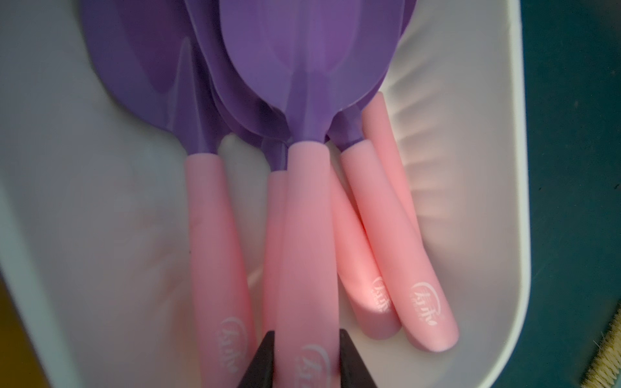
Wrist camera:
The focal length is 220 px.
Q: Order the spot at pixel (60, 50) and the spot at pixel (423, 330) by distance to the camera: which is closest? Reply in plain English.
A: The spot at pixel (60, 50) is in front.
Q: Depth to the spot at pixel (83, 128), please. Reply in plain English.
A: Roughly 7.9 cm.
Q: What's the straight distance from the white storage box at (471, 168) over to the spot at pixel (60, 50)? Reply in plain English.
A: 16.7 cm
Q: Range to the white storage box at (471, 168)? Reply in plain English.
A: That's 9.9 cm.
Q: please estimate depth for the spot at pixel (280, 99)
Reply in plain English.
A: Around 9.1 cm.
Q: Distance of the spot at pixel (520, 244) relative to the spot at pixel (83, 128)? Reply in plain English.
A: I get 17.3 cm.
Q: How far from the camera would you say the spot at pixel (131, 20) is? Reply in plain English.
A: The depth is 8.6 cm.
